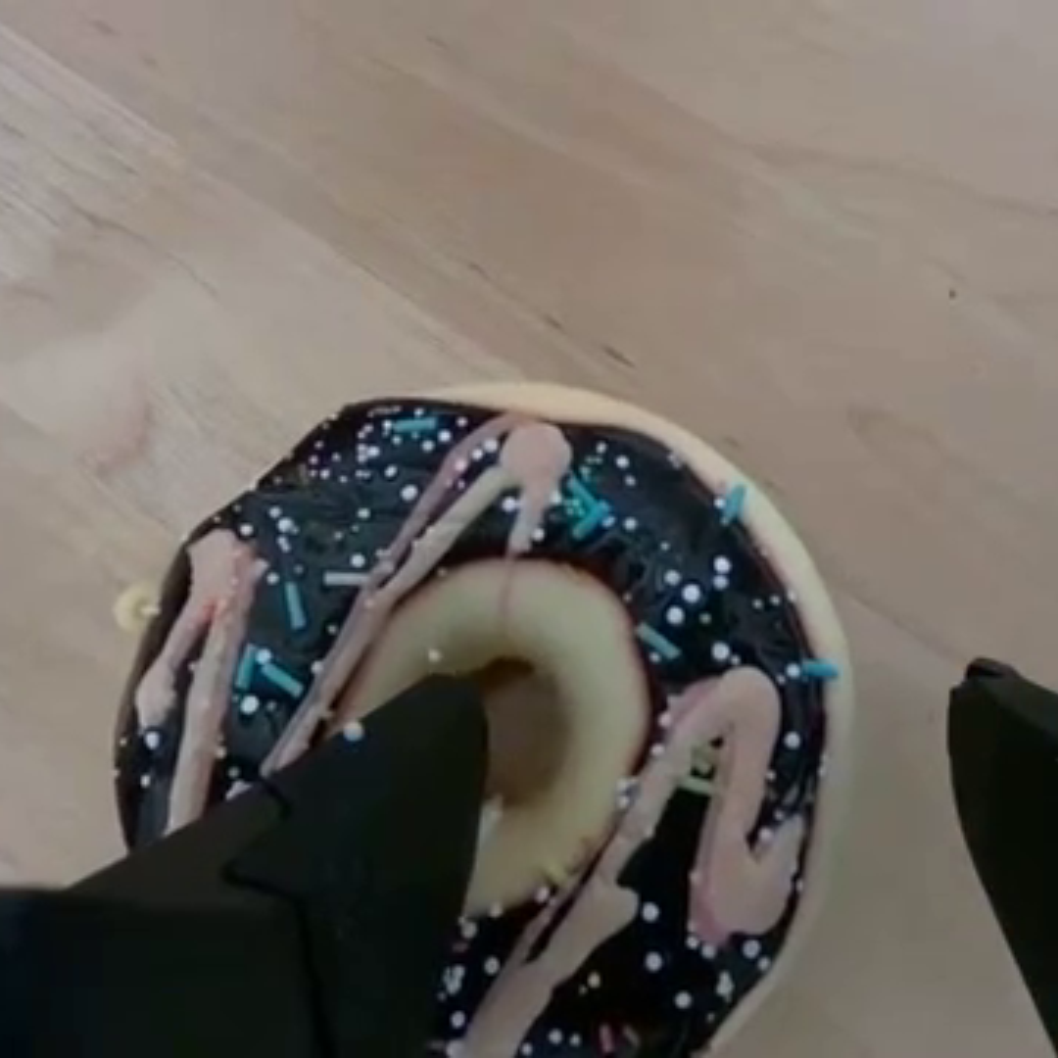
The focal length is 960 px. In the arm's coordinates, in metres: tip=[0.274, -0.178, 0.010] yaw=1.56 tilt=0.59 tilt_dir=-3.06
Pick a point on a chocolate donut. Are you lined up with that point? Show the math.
Chocolate donut: pixel (650, 739)
Spot straight below the gripper: (721, 701)
Error right in the picture ≈ -0.008 m
Error up in the picture ≈ -0.005 m
Picture right, in the arm's axes = (cos(yaw), sin(yaw)) = (cos(1.56), sin(1.56)) = (0.011, 1.000)
Picture up, in the arm's axes = (-sin(yaw), cos(yaw)) = (-1.000, 0.011)
Move = error right × picture right + error up × picture up = -0.008 × (0.011, 1.000) + (-0.005) × (-1.000, 0.011) = (0.005, -0.008) m
New position = tip + move = (0.274, -0.178) + (0.005, -0.008) = (0.279, -0.186) m
Length of the move = √(0.005² + (-0.008)²) = 0.009 m
Lined up (within 0.02 m)? 0.009 < 0.02, so yes
